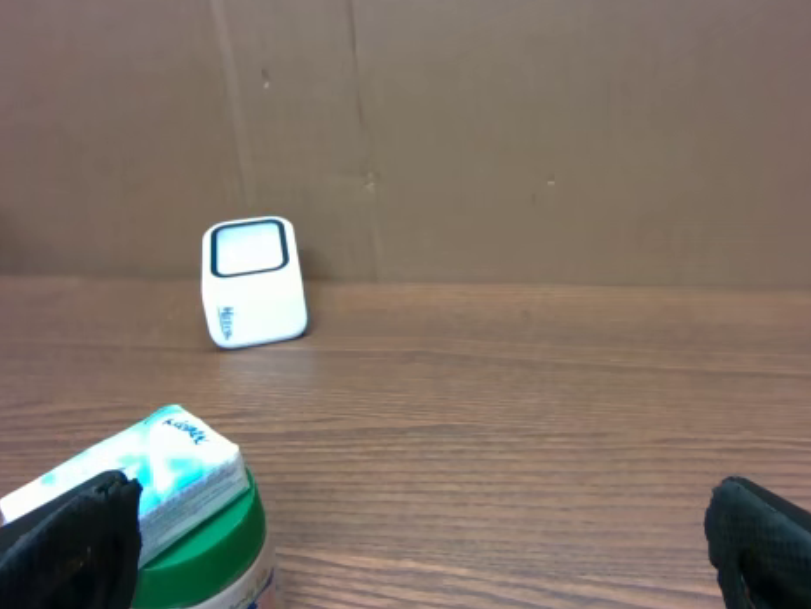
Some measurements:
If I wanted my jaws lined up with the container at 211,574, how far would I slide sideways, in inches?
3.5 inches to the left, roughly.
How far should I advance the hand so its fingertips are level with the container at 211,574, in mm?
Approximately 83 millimetres.
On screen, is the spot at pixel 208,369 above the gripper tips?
Yes.
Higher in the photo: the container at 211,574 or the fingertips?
The fingertips are higher in the photo.
